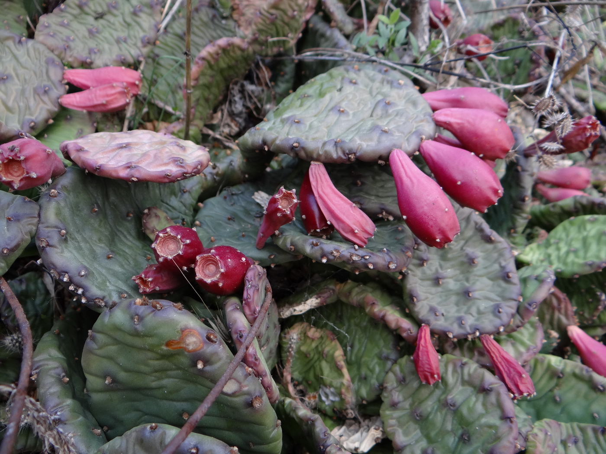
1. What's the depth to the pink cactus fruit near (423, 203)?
209 millimeters
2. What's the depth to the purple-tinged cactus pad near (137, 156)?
202 millimeters
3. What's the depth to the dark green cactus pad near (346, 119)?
223 millimeters
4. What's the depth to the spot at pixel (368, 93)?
240 millimeters
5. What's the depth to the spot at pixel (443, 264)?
245 millimeters
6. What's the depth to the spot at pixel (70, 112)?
251 millimeters
